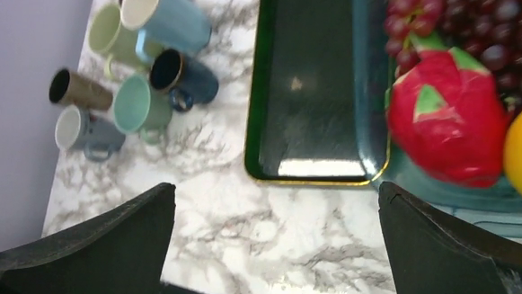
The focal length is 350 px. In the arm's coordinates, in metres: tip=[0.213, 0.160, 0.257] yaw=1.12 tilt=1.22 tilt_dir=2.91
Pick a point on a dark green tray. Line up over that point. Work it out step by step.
Dark green tray: pixel (300, 137)
Where the gripper would land: (409, 223)
Error right in the picture ≈ -0.117 m
Error up in the picture ≈ 0.109 m
Picture right, in the arm's axes = (cos(yaw), sin(yaw)) = (cos(1.12), sin(1.12)) = (0.436, 0.900)
Picture up, in the arm's axes = (-sin(yaw), cos(yaw)) = (-0.900, 0.436)
Move = error right × picture right + error up × picture up = -0.117 × (0.436, 0.900) + 0.109 × (-0.900, 0.436) = (-0.149, -0.058) m
Target = tip + move = (0.213, 0.160) + (-0.149, -0.058) = (0.064, 0.102) m
Length of the move = √((-0.149)² + (-0.058)²) = 0.160 m
Lined up to begin with (within 0.02 m)? 0.160 ≥ 0.02, so no
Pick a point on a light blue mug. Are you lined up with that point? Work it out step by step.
Light blue mug: pixel (156, 9)
Where the gripper would land: (409, 223)
Error right in the picture ≈ -0.264 m
Error up in the picture ≈ 0.277 m
Picture right, in the arm's axes = (cos(yaw), sin(yaw)) = (cos(1.12), sin(1.12)) = (0.436, 0.900)
Picture up, in the arm's axes = (-sin(yaw), cos(yaw)) = (-0.900, 0.436)
Move = error right × picture right + error up × picture up = -0.264 × (0.436, 0.900) + 0.277 × (-0.900, 0.436) = (-0.364, -0.117) m
Target = tip + move = (0.213, 0.160) + (-0.364, -0.117) = (-0.151, 0.043) m
Length of the move = √((-0.364)² + (-0.117)²) = 0.382 m
Lined up (within 0.02 m)? 0.382 ≥ 0.02, so no
